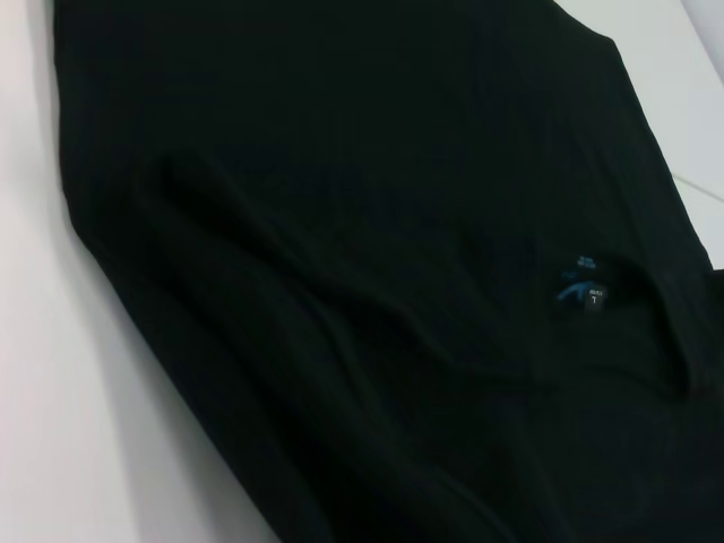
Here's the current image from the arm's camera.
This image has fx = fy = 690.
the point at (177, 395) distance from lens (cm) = 20.1
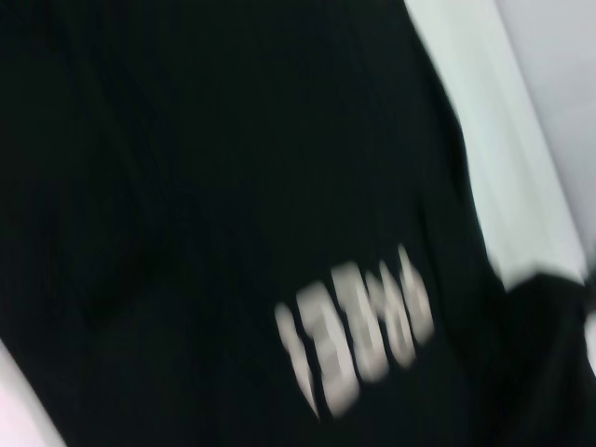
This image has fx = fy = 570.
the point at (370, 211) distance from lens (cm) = 39.7
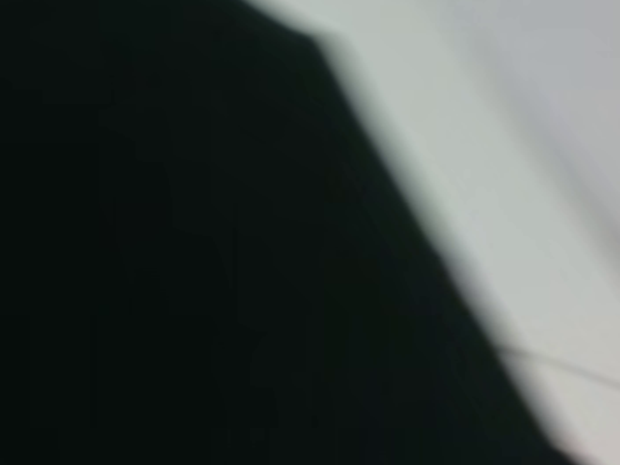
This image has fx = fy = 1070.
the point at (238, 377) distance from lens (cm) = 45.0
